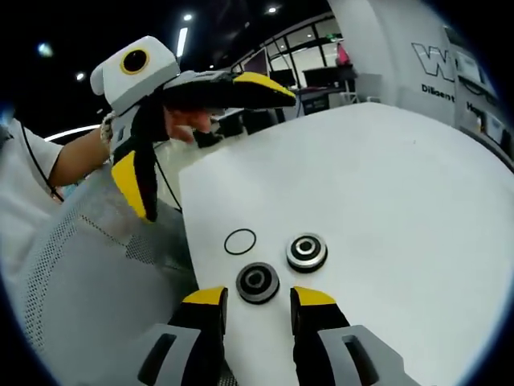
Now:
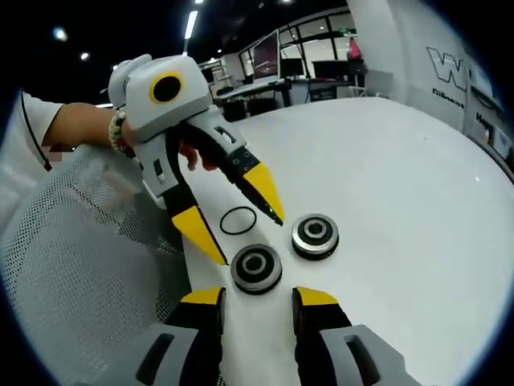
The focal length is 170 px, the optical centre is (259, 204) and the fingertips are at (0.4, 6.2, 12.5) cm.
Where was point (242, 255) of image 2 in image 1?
[245, 272]
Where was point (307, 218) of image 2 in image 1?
[298, 237]
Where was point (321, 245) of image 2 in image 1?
[311, 260]
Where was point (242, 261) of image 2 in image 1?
[245, 277]
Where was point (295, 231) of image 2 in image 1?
[289, 249]
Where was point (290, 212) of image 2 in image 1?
[284, 231]
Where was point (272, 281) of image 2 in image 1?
[271, 292]
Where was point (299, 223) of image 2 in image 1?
[292, 242]
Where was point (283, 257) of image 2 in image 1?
[280, 272]
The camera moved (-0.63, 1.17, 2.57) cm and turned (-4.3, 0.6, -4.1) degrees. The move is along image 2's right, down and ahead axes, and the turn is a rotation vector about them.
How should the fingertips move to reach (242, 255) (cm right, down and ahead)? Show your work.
Match in image 1: (245, 272)
Lens distortion: small
Corrected for the turn = (245, 272) rotated by (4.3, -0.6, 4.1) degrees = (239, 256)
Shift in x = 239 - 242 = -3 px, too small to triangulate
Depth ≈ 13.9 cm
Right of the camera = (x - centre x) × depth / focal length = (242 - 259) × 13.9 / 170 = -1.4 cm
Down from the camera = (y - centre y) × depth / focal length = (255 - 204) × 13.9 / 170 = 4.2 cm
Offset = (right, down, depth) - fingertips = (-1.4, 4.2, 13.9) - (0.4, 6.2, 12.5) = (-1.8, -2.0, 1.4) cm
Between the fingers? no
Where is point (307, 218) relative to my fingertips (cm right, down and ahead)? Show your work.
Match in image 1: (298, 237)
Lens distortion: small
Corrected for the turn = (298, 237) rotated by (4.3, -0.6, 4.1) degrees = (294, 226)
Shift in x = 294 - 307 = -13 px
Pixels from centre = 294 - 259 = 35 px
Depth = (focal length × move right - pixels from centre × move ahead) / shift = (170 × (-0.63) - 35 × 2.57) / (-13) = (-107.1 - 89.95) / (-13) = -197.05 / (-13) = 15.2 cm
Right of the camera = (x - centre x) × depth / focal length = (307 - 259) × 15.2 / 170 = 4.3 cm
Down from the camera = (y - centre y) × depth / focal length = (218 - 204) × 15.2 / 170 = 1.3 cm
Offset = (right, down, depth) - fingertips = (4.3, 1.3, 15.2) - (0.4, 6.2, 12.5) = (3.9, -4.9, 2.7) cm
Between the fingers? no
